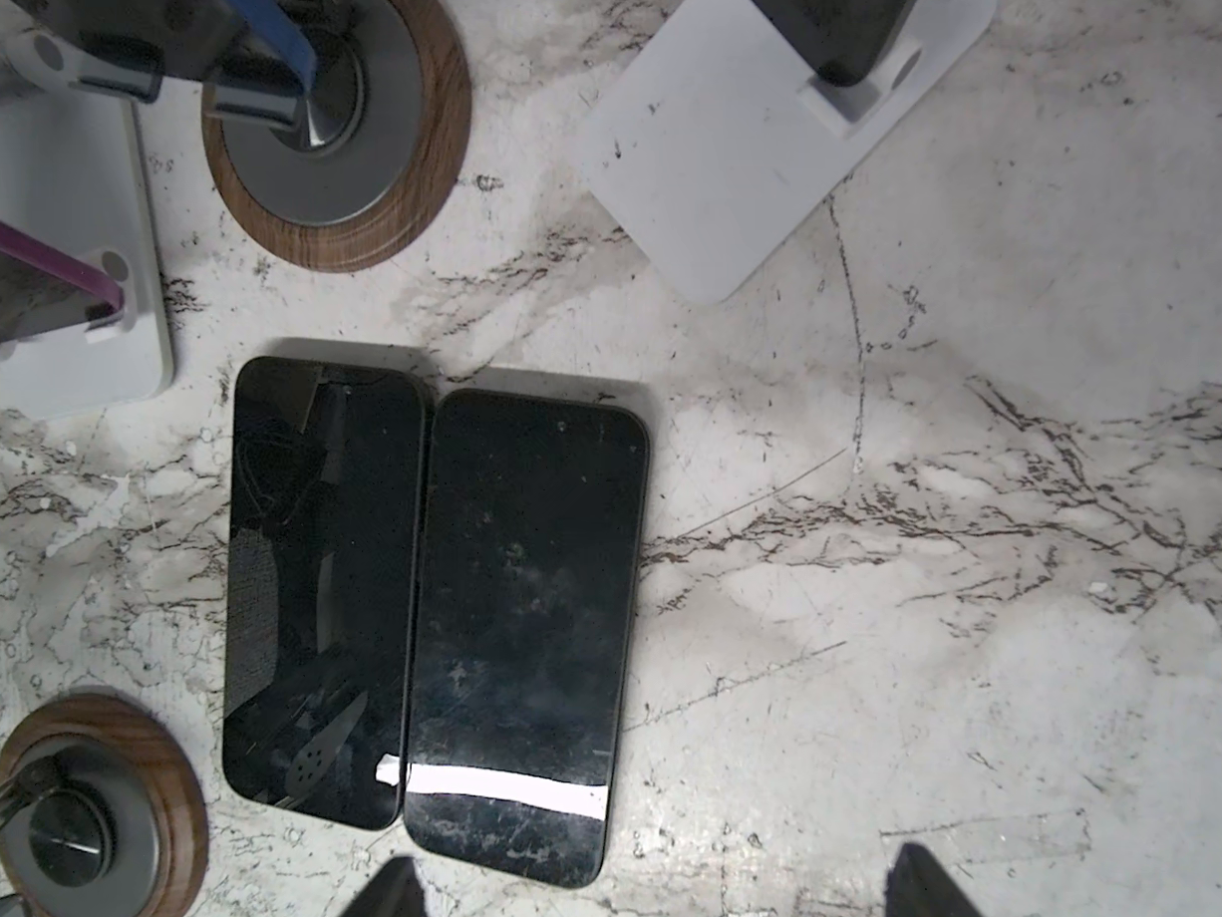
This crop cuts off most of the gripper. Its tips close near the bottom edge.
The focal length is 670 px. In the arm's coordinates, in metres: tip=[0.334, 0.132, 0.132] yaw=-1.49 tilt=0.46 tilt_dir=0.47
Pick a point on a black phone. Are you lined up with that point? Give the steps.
Black phone: at (330, 427)
Where the gripper would land: (695, 670)
Error right in the image ≈ -0.120 m
Error up in the image ≈ 0.073 m
Image right, in the arm's axes = (cos(yaw), sin(yaw)) = (cos(-1.49), sin(-1.49)) = (0.081, -0.997)
Image up, in the arm's axes = (-sin(yaw), cos(yaw)) = (0.997, 0.081)
Move = error right * image right + error up * image up = -0.120 * (0.081, -0.997) + 0.073 * (0.997, 0.081) = (0.063, 0.126) m
Goal = tip + move = (0.334, 0.132) + (0.063, 0.126) = (0.397, 0.258) m
Length of the move = sqrt(0.063^2 + 0.126^2) = 0.141 m
Lined up (within 0.02 m)? 0.141 >= 0.02, so no
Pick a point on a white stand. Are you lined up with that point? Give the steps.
White stand: at (722, 140)
Where the gripper would land: (695, 670)
Error right in the image ≈ 0.008 m
Error up in the image ≈ 0.147 m
Image right, in the arm's axes = (cos(yaw), sin(yaw)) = (cos(-1.49), sin(-1.49)) = (0.081, -0.997)
Image up, in the arm's axes = (-sin(yaw), cos(yaw)) = (0.997, 0.081)
Move = error right * image right + error up * image up = 0.008 * (0.081, -0.997) + 0.147 * (0.997, 0.081) = (0.147, 0.004) m
Goal = tip + move = (0.334, 0.132) + (0.147, 0.004) = (0.481, 0.136) m
Length of the move = sqrt(0.147^2 + 0.004^2) = 0.147 m
Lined up (within 0.02 m)? 0.147 >= 0.02, so no
